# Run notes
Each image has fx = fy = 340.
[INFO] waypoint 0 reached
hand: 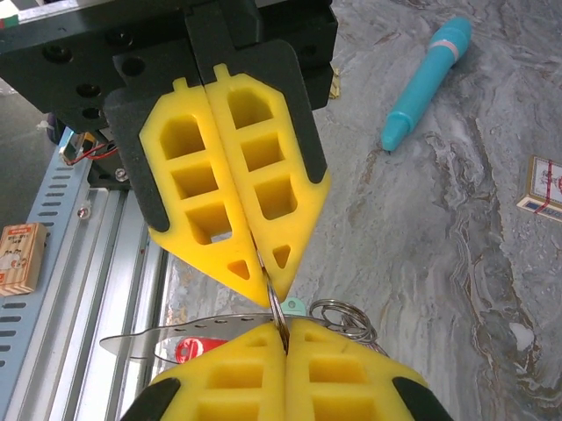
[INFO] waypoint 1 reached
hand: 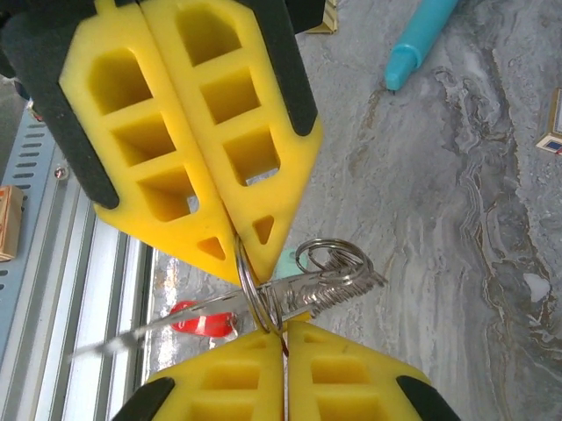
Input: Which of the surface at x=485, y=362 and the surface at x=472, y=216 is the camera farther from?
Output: surface at x=472, y=216
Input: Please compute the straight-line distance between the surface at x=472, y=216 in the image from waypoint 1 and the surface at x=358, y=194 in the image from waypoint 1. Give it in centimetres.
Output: 9.5
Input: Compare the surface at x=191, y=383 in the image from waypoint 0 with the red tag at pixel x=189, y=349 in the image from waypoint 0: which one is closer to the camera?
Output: surface at x=191, y=383 in the image from waypoint 0
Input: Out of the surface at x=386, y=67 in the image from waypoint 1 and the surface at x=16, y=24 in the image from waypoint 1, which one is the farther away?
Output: surface at x=386, y=67 in the image from waypoint 1
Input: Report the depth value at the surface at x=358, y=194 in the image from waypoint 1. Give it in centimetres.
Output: 29.0
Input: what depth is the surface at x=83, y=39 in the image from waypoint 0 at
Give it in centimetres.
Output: 8.9
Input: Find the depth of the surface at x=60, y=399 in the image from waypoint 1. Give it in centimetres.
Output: 23.0
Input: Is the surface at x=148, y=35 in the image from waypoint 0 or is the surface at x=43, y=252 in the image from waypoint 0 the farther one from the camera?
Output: surface at x=43, y=252 in the image from waypoint 0
